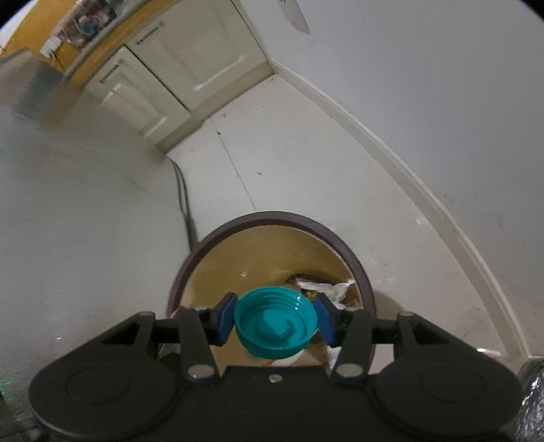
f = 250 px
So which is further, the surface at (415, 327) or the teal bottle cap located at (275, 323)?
teal bottle cap located at (275, 323)
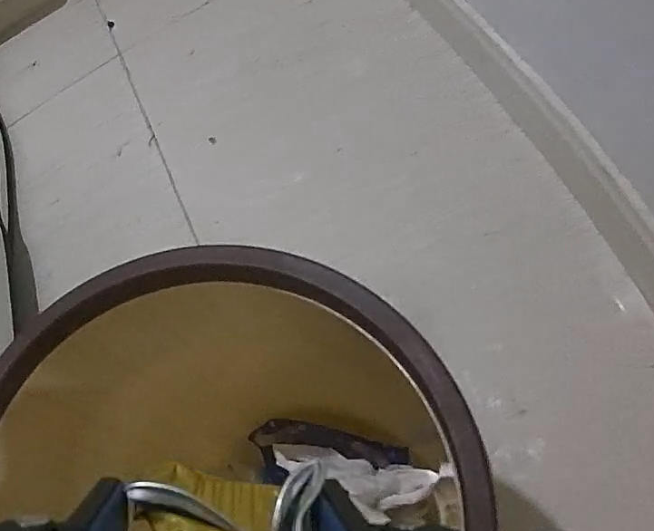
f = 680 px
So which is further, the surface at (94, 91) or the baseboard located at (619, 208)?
surface at (94, 91)
